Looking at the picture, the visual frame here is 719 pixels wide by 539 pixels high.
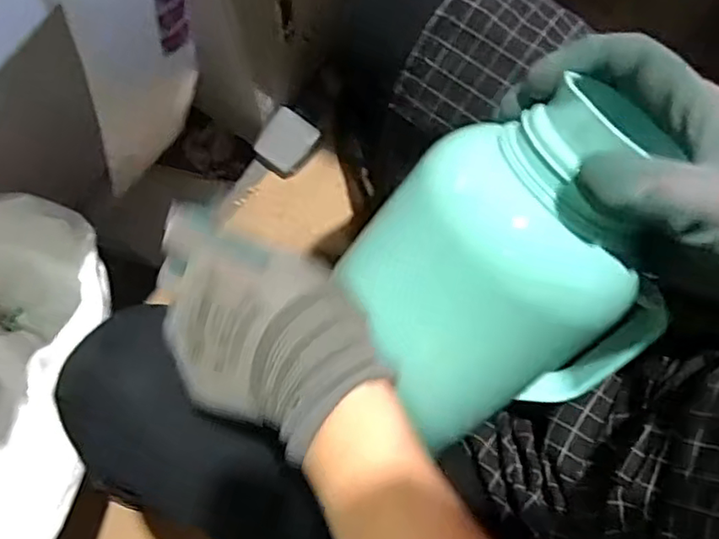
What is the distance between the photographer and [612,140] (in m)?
0.264

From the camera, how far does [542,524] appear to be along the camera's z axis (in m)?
0.364

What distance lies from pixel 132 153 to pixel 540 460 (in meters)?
0.507

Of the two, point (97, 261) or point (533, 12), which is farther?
point (97, 261)

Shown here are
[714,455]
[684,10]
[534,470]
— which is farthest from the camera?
[684,10]

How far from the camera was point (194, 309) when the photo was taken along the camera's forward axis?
31.2 centimetres

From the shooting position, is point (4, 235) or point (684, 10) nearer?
point (684, 10)

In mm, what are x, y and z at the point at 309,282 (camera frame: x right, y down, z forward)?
(-26, 7, 308)

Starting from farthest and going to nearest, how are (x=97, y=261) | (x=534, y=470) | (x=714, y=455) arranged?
(x=97, y=261), (x=534, y=470), (x=714, y=455)

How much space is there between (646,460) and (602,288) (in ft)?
0.316

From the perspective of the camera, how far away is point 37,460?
62.6 centimetres

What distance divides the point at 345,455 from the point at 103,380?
0.159 metres

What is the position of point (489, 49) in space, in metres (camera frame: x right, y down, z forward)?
(0.081, -0.139, 0.405)

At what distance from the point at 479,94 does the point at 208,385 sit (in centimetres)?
25.2

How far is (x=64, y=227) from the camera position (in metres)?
0.662

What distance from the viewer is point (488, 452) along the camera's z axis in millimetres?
407

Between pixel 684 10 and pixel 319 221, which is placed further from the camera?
pixel 319 221

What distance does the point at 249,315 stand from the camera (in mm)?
304

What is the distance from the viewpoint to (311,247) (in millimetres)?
886

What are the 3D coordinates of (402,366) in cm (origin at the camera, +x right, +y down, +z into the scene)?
(2.2, 5.0, 31.7)

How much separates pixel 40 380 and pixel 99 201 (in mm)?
358

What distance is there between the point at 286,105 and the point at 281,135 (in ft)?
0.176

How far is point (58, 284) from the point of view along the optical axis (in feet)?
2.504
